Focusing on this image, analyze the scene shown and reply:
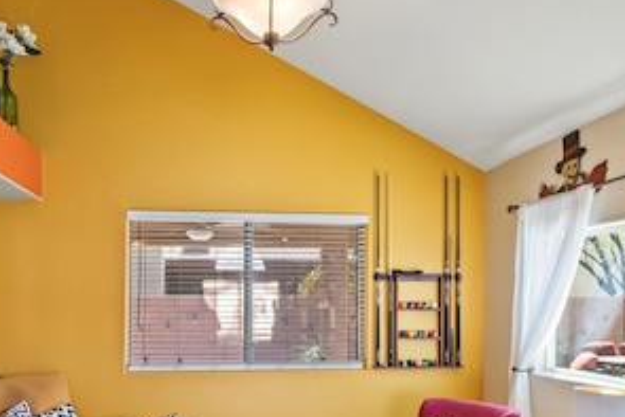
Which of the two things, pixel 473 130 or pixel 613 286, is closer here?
pixel 613 286

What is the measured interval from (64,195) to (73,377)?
4.37 feet

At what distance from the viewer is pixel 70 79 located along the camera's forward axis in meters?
4.39

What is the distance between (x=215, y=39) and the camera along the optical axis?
467 cm

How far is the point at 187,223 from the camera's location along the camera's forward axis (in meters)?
4.39

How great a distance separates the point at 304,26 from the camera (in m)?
4.02

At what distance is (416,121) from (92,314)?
282 cm

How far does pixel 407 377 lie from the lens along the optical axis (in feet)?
15.0

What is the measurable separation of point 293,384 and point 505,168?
230 cm

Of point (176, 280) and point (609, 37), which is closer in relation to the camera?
point (609, 37)

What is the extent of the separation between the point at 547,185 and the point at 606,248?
2.01ft

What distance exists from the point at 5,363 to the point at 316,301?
7.65ft

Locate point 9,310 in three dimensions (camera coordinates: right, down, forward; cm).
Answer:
(-219, 74, 403)

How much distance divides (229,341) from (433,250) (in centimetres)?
177

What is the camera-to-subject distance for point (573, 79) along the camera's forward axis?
3.51m

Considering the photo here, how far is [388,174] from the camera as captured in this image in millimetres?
4767

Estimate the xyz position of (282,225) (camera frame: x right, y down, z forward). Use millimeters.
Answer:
(-238, 155, 4538)

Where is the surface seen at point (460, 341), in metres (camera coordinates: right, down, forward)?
(1.18, 1.09, 4.68)

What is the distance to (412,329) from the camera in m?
4.62

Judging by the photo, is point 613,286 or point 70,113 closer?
point 613,286

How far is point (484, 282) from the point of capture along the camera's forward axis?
481 centimetres
